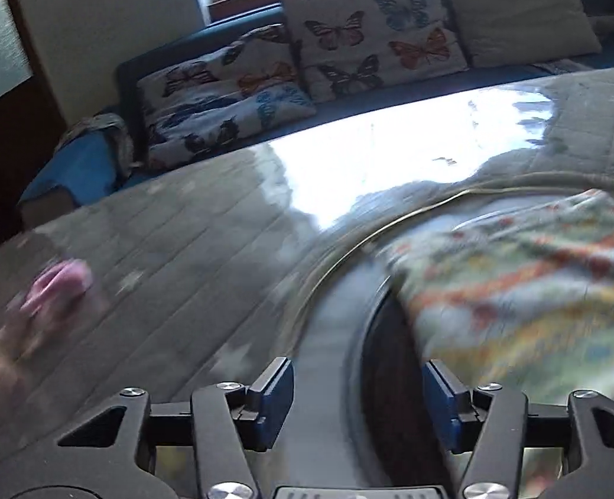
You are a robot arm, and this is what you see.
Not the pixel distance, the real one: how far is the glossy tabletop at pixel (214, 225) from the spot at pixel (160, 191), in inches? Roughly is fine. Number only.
5

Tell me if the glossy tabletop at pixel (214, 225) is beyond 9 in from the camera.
Yes

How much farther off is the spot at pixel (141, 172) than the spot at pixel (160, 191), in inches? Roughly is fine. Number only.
40

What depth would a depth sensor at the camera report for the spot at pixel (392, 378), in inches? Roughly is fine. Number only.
8

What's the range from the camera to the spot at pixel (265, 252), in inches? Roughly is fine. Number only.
12

